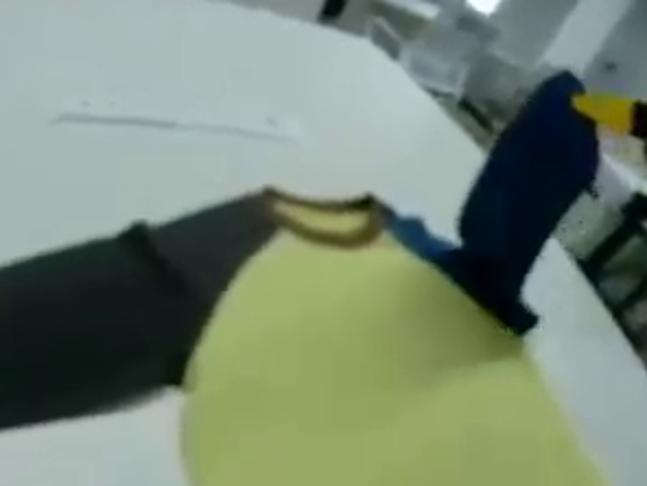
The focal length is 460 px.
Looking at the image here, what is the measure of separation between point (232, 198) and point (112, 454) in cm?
26.6

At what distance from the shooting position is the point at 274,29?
3.019 ft

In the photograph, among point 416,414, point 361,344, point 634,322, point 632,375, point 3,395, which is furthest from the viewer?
point 634,322

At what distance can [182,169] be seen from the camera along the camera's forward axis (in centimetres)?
43.2

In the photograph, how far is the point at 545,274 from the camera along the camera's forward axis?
0.612 m

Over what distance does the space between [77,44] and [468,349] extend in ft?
2.080

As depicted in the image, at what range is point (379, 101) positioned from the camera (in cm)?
81.6

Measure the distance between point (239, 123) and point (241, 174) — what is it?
4.15 inches

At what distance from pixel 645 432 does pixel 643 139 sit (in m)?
0.405

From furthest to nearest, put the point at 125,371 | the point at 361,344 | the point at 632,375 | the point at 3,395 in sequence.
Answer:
the point at 632,375
the point at 361,344
the point at 125,371
the point at 3,395

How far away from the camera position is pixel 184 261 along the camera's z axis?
34.3 centimetres

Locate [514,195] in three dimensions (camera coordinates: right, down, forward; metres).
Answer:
(0.157, -0.043, 0.361)

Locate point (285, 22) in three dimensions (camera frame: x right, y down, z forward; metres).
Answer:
(-0.085, -0.517, 1.000)

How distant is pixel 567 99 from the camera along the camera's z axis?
0.307 m

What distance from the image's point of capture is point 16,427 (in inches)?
7.90

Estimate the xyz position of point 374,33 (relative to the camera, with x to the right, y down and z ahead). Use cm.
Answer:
(25.9, -107.1, 219.5)

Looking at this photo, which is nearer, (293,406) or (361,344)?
(293,406)

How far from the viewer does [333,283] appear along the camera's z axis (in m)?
0.398

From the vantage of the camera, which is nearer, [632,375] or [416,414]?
[416,414]

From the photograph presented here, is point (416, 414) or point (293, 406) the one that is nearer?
point (293, 406)

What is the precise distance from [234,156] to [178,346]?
10.05 inches

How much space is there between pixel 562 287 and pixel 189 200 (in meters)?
0.520

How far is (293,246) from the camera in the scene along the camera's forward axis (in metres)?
0.412
